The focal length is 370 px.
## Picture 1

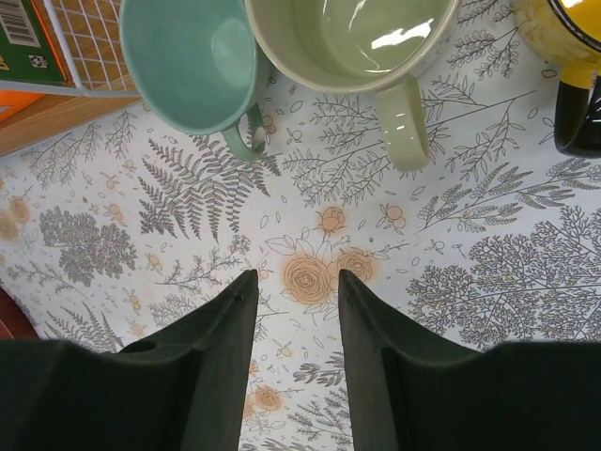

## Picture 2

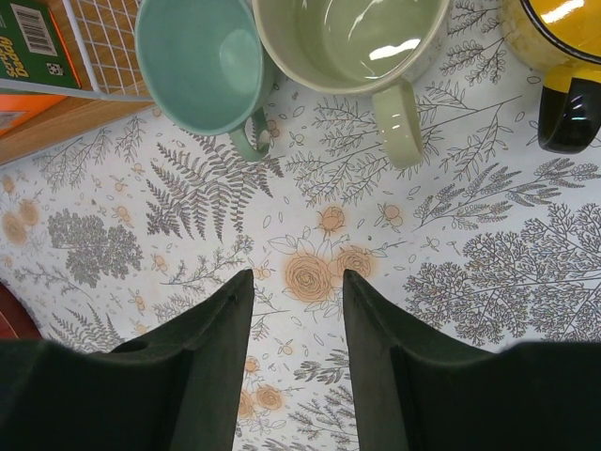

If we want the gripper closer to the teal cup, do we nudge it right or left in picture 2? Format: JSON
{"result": "left"}
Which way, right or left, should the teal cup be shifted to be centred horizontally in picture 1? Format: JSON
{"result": "right"}
